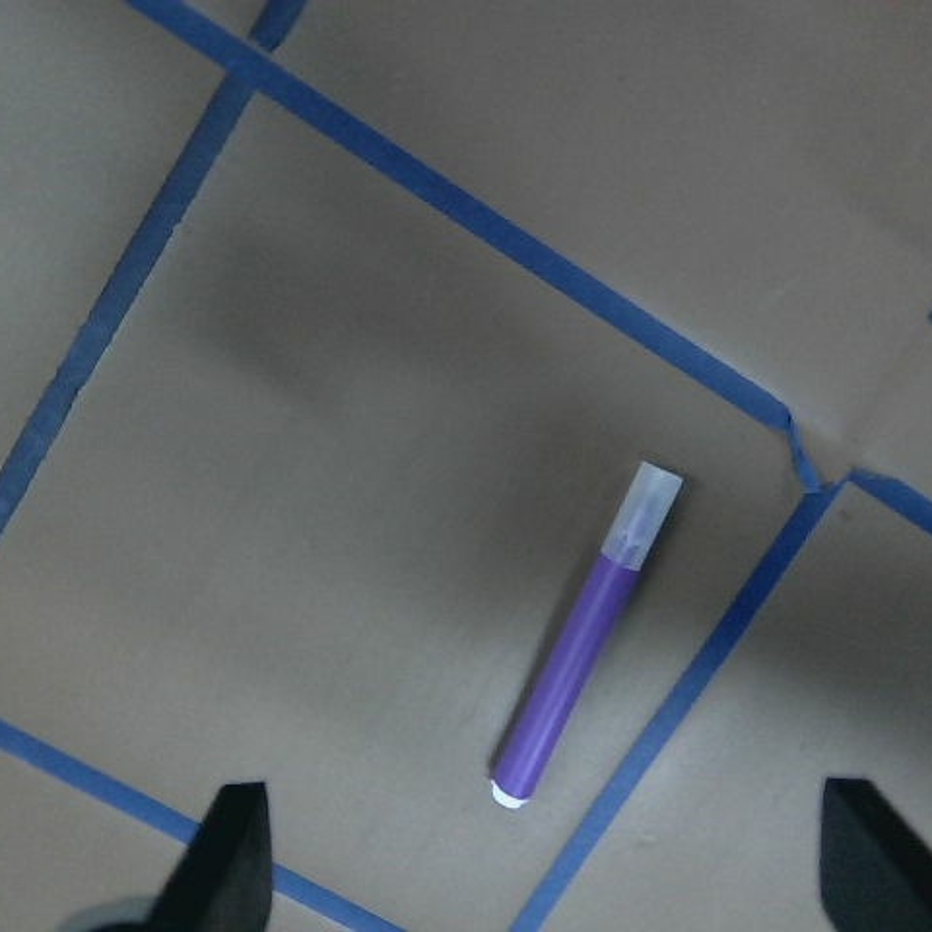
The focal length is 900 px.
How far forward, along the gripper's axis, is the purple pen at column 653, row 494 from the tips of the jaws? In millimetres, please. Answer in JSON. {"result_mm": 151}
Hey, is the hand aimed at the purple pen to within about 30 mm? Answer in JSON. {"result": false}
